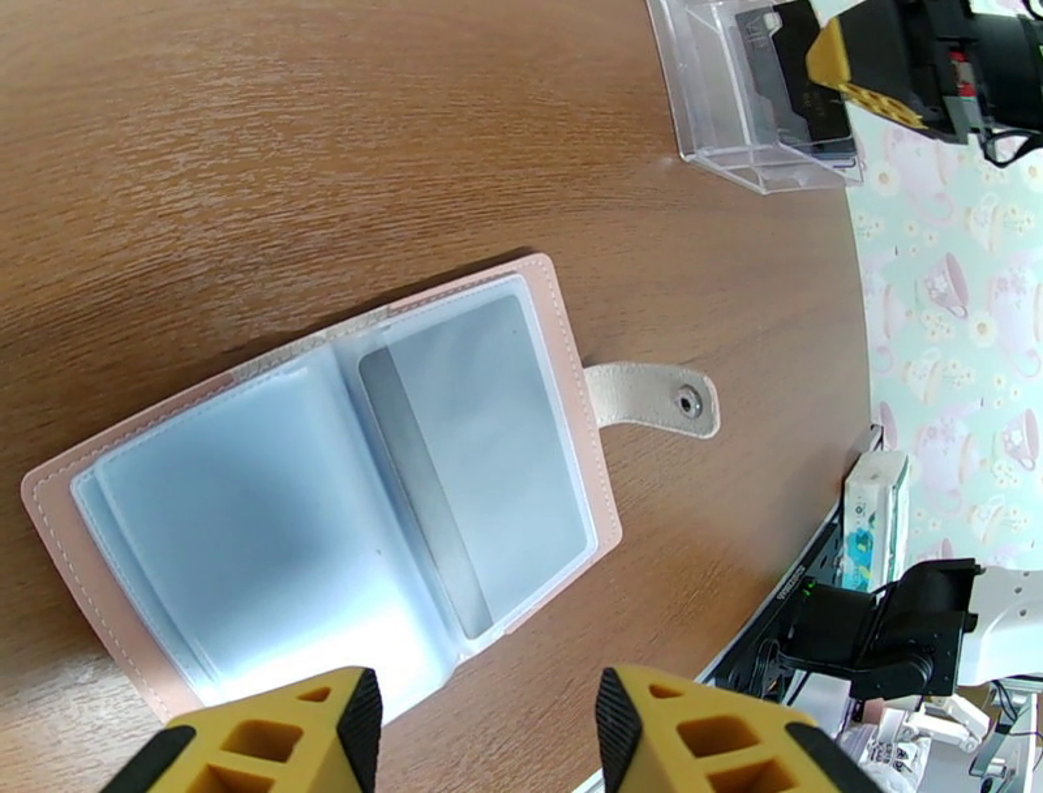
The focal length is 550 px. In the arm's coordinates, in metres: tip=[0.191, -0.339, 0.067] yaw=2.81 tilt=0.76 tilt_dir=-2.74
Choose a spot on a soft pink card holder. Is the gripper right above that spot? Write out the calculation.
Soft pink card holder: at (326, 496)
Going straight down, the gripper lands at: (384, 600)
Error right in the picture ~ -0.014 m
Error up in the picture ~ 0.029 m
Picture right, in the arm's axes = (cos(yaw), sin(yaw)) = (cos(2.81), sin(2.81)) = (-0.946, 0.326)
Picture up, in the arm's axes = (-sin(yaw), cos(yaw)) = (-0.326, -0.946)
Move = error right * picture right + error up * picture up = -0.014 * (-0.946, 0.326) + 0.029 * (-0.326, -0.946) = (0.004, -0.032) m
New position = tip + move = (0.191, -0.339) + (0.004, -0.032) = (0.195, -0.371) m
Distance to move = sqrt(0.004**2 + (-0.032)**2) = 0.032 m
Lined up (within 0.02 m)? 0.032 >= 0.02, so no
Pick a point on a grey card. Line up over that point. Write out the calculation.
Grey card: at (489, 457)
Going straight down, the gripper lands at: (384, 600)
Error right in the picture ~ 0.034 m
Error up in the picture ~ 0.036 m
Picture right, in the arm's axes = (cos(yaw), sin(yaw)) = (cos(2.81), sin(2.81)) = (-0.946, 0.326)
Picture up, in the arm's axes = (-sin(yaw), cos(yaw)) = (-0.326, -0.946)
Move = error right * picture right + error up * picture up = 0.034 * (-0.946, 0.326) + 0.036 * (-0.326, -0.946) = (-0.044, -0.023) m
New position = tip + move = (0.191, -0.339) + (-0.044, -0.023) = (0.147, -0.362) m
Distance to move = sqrt((-0.044)**2 + (-0.023)**2) = 0.050 m
Lined up before the move (within 0.02 m)? 0.050 >= 0.02, so no
